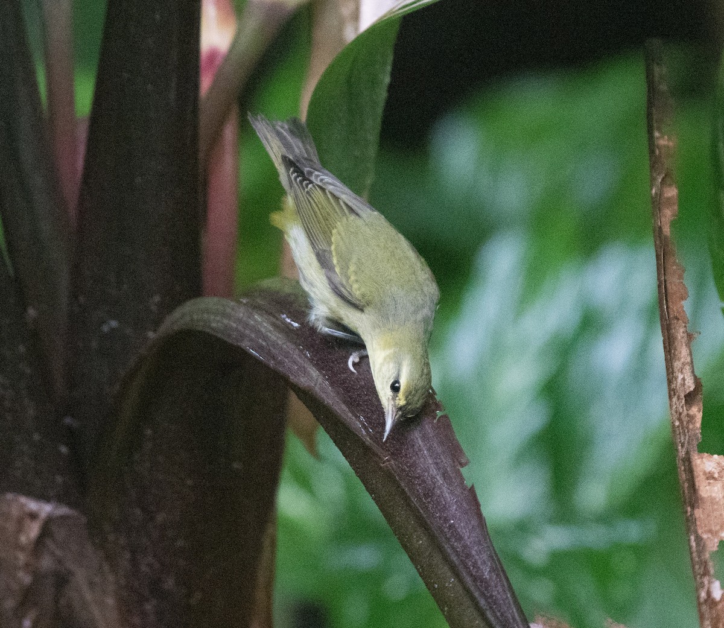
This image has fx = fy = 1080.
In this picture, how far from the camera is the bird @ (353, 269), in cm? Tell me briefly.
That's 35.3cm.
Estimate the distance from the camera to pixel (470, 200). Answer in cm. Tell me briefly.
Around 43.3cm.
Compute the depth of pixel (133, 143) in camera coordinates. Answer in cm. Tell me briefly.
About 31.1cm from the camera.
In this image, is pixel (6, 467) over 18cm away from the camera?
Yep
Compute the norm of the vector from pixel (470, 200) to the bird @ (353, 269). Answer in cm. Tell me briefly.
~9.8cm
Depth of pixel (9, 70) from the viewer, in cm? Tell me briefly.
Estimated at 32.3cm.
Tell me how far it is between pixel (9, 70) and pixel (133, 143). Answer in cm. Tell me briefly.
Roughly 4.8cm.
